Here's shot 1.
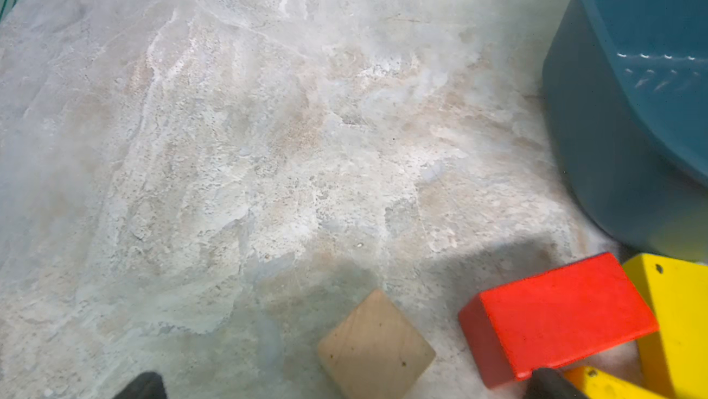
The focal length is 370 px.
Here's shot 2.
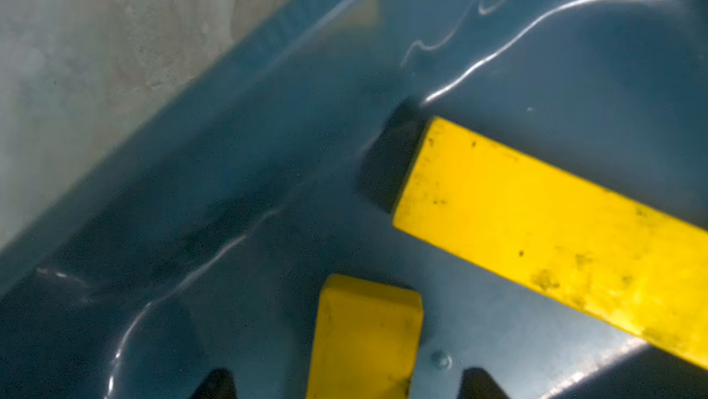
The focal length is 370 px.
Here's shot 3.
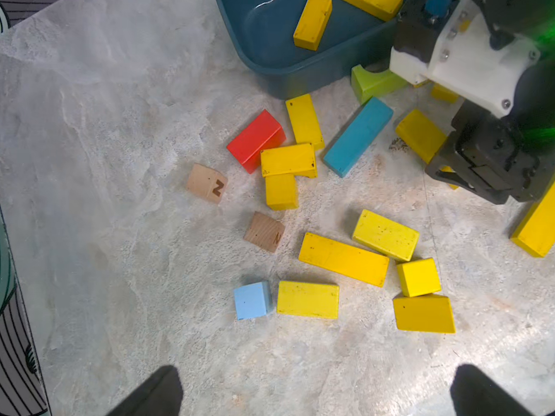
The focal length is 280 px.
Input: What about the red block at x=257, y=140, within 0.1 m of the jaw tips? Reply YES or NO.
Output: NO
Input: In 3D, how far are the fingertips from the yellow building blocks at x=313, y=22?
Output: 0.352 m
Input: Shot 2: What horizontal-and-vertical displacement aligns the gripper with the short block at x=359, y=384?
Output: 0.003 m right, then 0.007 m down
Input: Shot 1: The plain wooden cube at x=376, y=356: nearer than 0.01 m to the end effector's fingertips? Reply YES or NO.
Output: NO
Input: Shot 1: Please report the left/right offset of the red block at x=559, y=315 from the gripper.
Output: 0.073 m right
